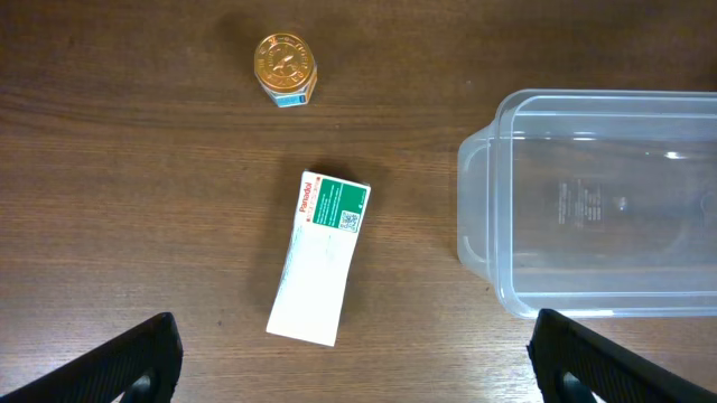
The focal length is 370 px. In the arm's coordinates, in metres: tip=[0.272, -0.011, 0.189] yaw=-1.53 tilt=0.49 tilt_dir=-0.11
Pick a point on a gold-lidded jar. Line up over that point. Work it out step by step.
Gold-lidded jar: pixel (285, 65)
Going straight down, the gripper lands at: (339, 253)
Gap right in the picture ≈ -0.039 m
Gap up in the picture ≈ 0.128 m
Picture right, in the arm's axes = (cos(yaw), sin(yaw)) = (cos(-1.53), sin(-1.53)) = (0.041, -0.999)
Picture up, in the arm's axes = (-sin(yaw), cos(yaw)) = (0.999, 0.041)
Move = gap right · picture right + gap up · picture up = -0.039 · (0.041, -0.999) + 0.128 · (0.999, 0.041) = (0.126, 0.044) m
Goal = tip + move = (0.272, -0.011) + (0.126, 0.044) = (0.398, 0.033) m
Length of the move = √(0.126² + 0.044²) = 0.133 m
Lined up to begin with (within 0.02 m)? 0.133 ≥ 0.02, so no
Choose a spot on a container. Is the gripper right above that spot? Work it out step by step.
Container: pixel (588, 166)
Going straight down, the gripper lands at: (339, 253)
Gap right in the picture ≈ 0.216 m
Gap up in the picture ≈ 0.072 m
Picture right, in the arm's axes = (cos(yaw), sin(yaw)) = (cos(-1.53), sin(-1.53)) = (0.041, -0.999)
Picture up, in the arm's axes = (-sin(yaw), cos(yaw)) = (0.999, 0.041)
Move = gap right · picture right + gap up · picture up = 0.216 · (0.041, -0.999) + 0.072 · (0.999, 0.041) = (0.081, -0.213) m
Goal = tip + move = (0.272, -0.011) + (0.081, -0.213) = (0.353, -0.224) m
Length of the move = √(0.081² + (-0.213)²) = 0.228 m
Lined up (within 0.02 m)? 0.228 ≥ 0.02, so no
